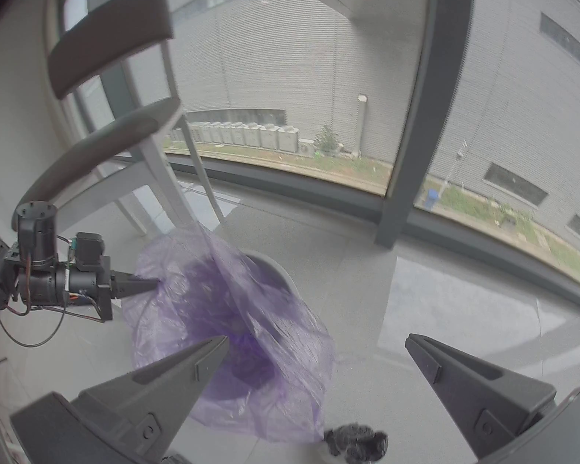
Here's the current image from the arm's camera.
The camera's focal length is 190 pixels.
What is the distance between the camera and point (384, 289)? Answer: The camera is 0.470 m from point (384, 289).
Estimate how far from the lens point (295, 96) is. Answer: Its depth is about 0.550 m.
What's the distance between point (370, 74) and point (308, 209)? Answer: They're about 0.481 m apart.
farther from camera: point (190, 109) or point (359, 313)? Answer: Point (190, 109) is further.
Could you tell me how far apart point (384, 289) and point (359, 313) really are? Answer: The distance is about 0.102 m.
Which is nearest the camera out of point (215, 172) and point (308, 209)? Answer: Point (308, 209) is closer to the camera.
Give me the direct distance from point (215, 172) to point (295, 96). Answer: They're about 0.508 m apart.
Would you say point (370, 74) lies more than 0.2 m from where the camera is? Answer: Yes
